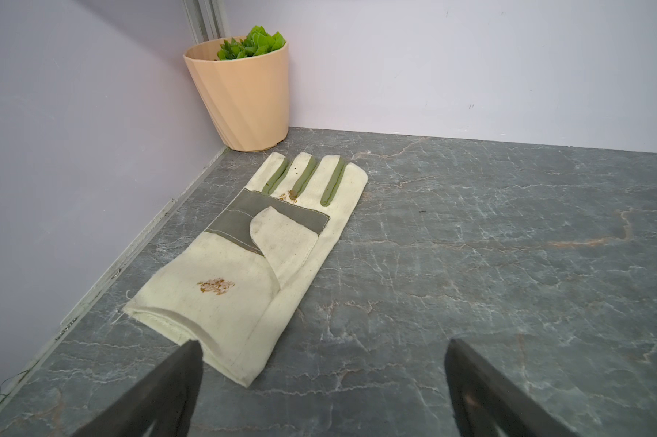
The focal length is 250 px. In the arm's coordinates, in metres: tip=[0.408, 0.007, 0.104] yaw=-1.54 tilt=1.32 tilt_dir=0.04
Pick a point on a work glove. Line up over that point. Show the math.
Work glove: pixel (224, 295)
Where the gripper would land: (321, 417)
Gap right in the picture ~ -0.079 m
Gap up in the picture ~ 0.075 m
Picture right, in the arm's axes = (cos(yaw), sin(yaw)) = (cos(-1.54), sin(-1.54)) = (0.031, -1.000)
Picture up, in the arm's axes = (-sin(yaw), cos(yaw)) = (1.000, 0.031)
Move = gap right * picture right + gap up * picture up = -0.079 * (0.031, -1.000) + 0.075 * (1.000, 0.031) = (0.073, 0.081) m
New position = tip + move = (0.408, 0.007) + (0.073, 0.081) = (0.481, 0.088) m
Distance to move = sqrt(0.073**2 + 0.081**2) = 0.109 m
Lined up before moving (within 0.02 m)? 0.109 >= 0.02, so no
